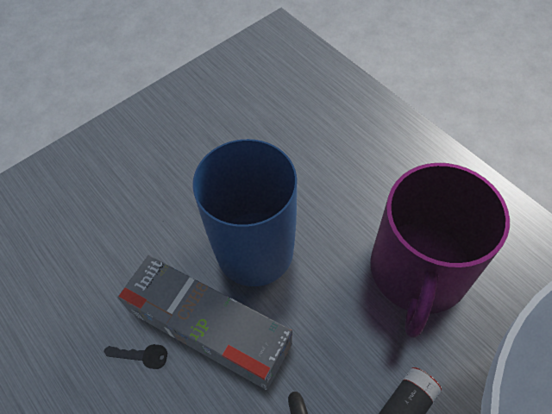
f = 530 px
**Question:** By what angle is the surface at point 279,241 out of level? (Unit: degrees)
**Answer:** 89 deg

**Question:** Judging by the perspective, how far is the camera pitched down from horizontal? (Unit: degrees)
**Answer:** 59 deg

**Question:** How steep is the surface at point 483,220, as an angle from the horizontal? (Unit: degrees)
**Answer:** 90 deg

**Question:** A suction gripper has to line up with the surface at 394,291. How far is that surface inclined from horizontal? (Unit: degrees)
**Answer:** 90 deg

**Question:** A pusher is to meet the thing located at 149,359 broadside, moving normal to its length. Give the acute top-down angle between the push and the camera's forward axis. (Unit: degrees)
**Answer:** 7 deg

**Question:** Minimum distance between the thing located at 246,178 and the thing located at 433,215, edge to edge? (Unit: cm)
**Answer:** 6.5cm

